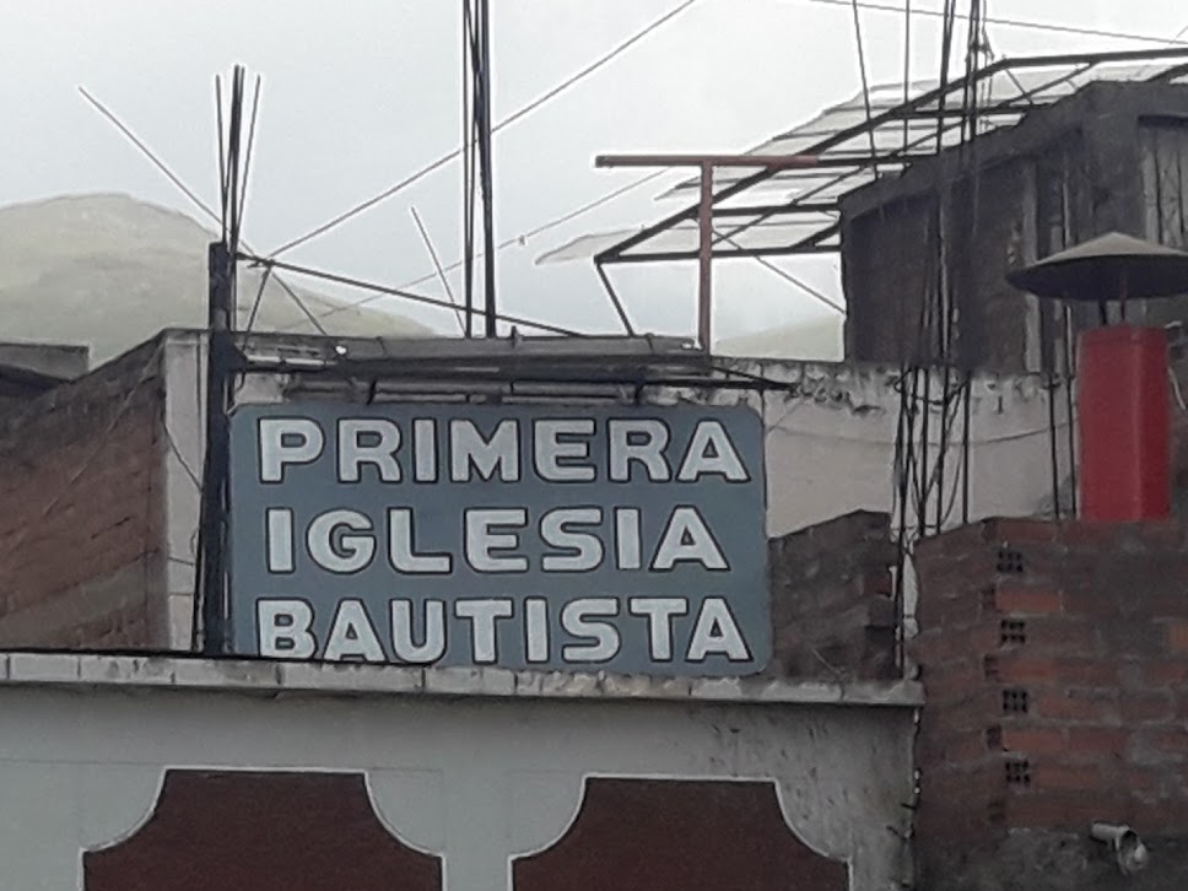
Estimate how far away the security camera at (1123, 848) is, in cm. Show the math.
Edge pixels: (1096, 822), (1141, 870)
Physical size ≈ 23.9 cm
Apparent size = √((1141 − 1096)² + (870 − 822)²) = 66 px
Focal length ≈ 3000 px
Depth = focal length × physical size ÷ apparent size = 3000 × 23.9 ÷ 66 = 1086.4 cm
